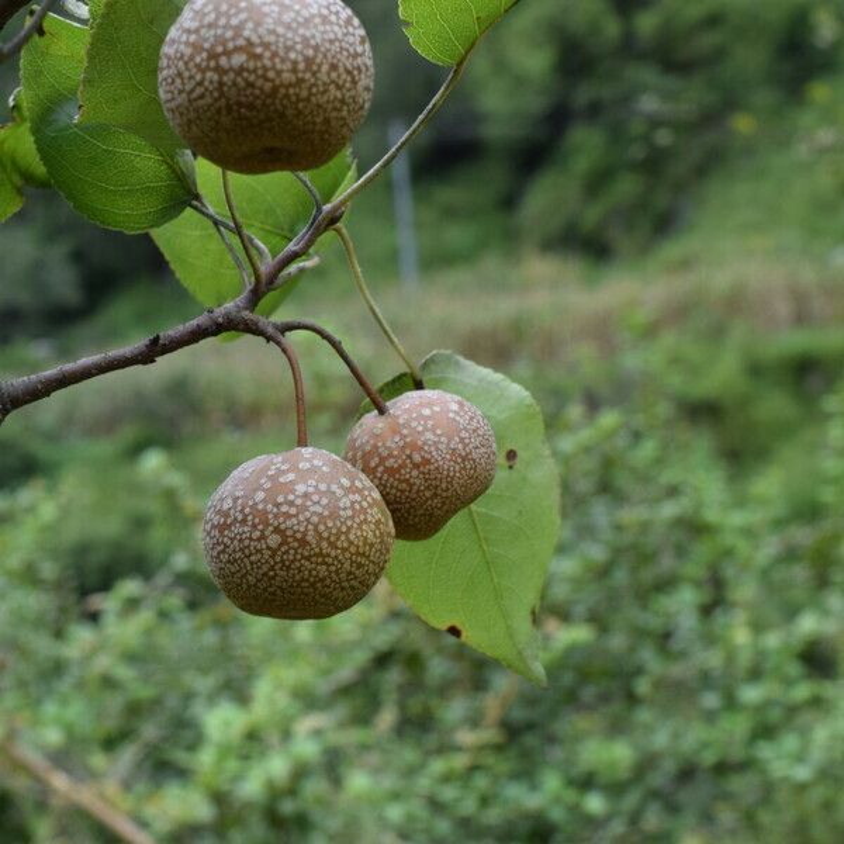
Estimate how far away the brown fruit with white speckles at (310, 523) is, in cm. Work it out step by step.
Endpoints: (202, 533), (394, 533)
Actual size ~ 2.5 cm
Size in the image = 394 - 202 = 192 px
Focal length ~ 2150 px
Distance = focal length * actual size / size in the image = 2150 * 2.5 / 192 = 28.0 cm
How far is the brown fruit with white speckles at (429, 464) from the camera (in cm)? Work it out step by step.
Endpoints: (375, 486), (485, 416)
Actual size ~ 1.8 cm
Size in the image = sqrt((485 - 375)**2 + (486 - 416)**2) = 130 px
Distance = focal length * actual size / size in the image = 2150 * 1.8 / 130 = 29.8 cm
